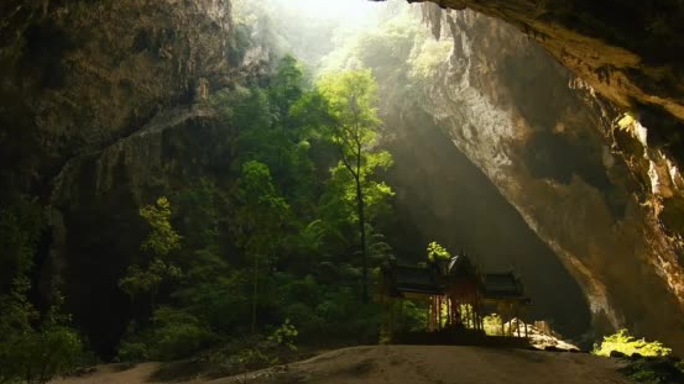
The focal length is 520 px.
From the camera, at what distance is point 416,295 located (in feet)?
55.3

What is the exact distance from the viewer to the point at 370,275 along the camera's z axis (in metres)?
24.1

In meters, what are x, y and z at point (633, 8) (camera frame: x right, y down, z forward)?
(6.35, -4.01, 11.53)

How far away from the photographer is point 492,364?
1275 centimetres

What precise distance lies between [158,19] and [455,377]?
22.9 metres

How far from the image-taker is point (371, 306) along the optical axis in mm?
21701

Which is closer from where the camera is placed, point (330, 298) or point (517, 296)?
point (517, 296)

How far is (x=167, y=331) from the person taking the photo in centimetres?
2000

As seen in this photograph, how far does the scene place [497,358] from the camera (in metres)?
13.3

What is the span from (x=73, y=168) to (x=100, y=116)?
2988 millimetres

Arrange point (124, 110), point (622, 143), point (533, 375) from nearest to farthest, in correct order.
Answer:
1. point (533, 375)
2. point (622, 143)
3. point (124, 110)

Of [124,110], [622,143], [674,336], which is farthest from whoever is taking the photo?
[124,110]

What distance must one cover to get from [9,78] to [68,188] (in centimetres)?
549

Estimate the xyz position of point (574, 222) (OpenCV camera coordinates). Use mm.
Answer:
(10885, 1451, 24653)

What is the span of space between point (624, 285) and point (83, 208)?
2531 cm

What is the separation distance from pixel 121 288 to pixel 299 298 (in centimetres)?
866

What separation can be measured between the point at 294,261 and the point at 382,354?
41.2 ft

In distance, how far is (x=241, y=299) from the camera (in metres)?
21.3

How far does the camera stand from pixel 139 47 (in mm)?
26310

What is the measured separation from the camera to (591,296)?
26477mm

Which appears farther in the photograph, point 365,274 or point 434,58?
point 434,58

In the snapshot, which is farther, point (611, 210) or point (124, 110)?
point (124, 110)

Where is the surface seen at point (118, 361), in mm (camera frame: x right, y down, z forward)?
(-8932, 6760, 20777)
